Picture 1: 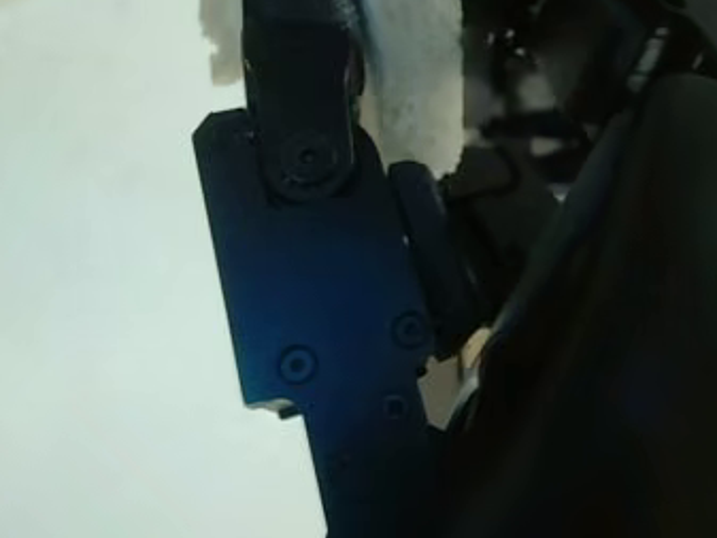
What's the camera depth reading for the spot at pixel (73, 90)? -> Looks like 46.1 centimeters.
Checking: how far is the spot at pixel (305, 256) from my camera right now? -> 7.7 centimeters from the camera.
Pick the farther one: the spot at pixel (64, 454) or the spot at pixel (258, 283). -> The spot at pixel (64, 454) is further.
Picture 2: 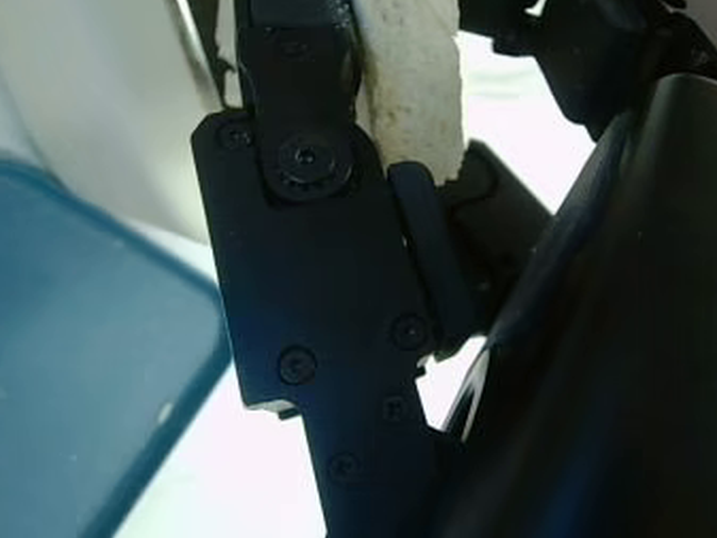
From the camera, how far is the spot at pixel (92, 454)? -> It's roughly 38.8 centimeters from the lens.
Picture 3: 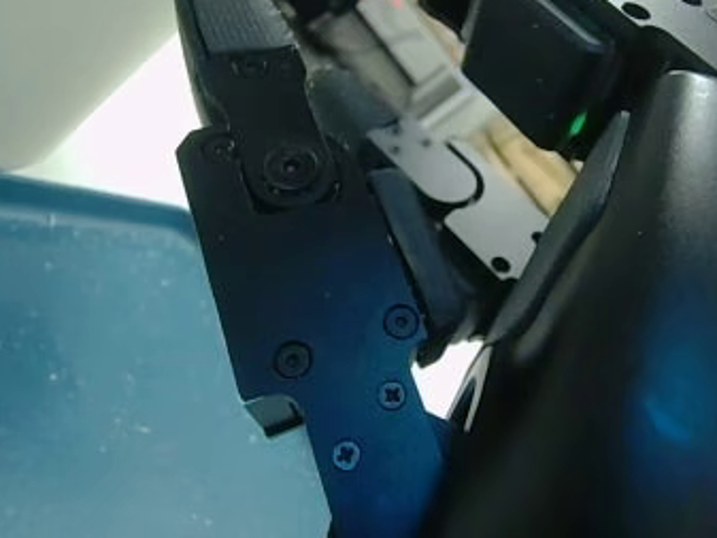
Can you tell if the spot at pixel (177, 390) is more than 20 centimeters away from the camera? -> Yes
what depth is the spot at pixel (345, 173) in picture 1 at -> Roughly 7.8 centimeters.
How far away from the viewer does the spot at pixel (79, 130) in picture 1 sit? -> Roughly 46.7 centimeters.
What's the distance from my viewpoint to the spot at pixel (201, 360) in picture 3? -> 28.3 centimeters or so.
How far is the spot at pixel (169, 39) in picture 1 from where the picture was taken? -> I'd estimate 53.0 centimeters.
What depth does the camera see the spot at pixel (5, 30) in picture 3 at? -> Estimated at 21.4 centimeters.
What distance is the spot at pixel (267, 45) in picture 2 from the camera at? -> The depth is 8.3 centimeters.
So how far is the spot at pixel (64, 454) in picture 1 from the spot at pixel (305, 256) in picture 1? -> Approximately 45.2 centimeters.
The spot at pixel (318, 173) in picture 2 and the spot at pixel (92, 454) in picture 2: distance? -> Somewhere around 35.8 centimeters.
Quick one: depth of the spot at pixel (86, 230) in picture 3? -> Roughly 27.4 centimeters from the viewpoint.
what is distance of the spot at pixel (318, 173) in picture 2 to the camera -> Around 7.7 centimeters.
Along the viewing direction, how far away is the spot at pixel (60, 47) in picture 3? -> Maybe 22.3 centimeters.
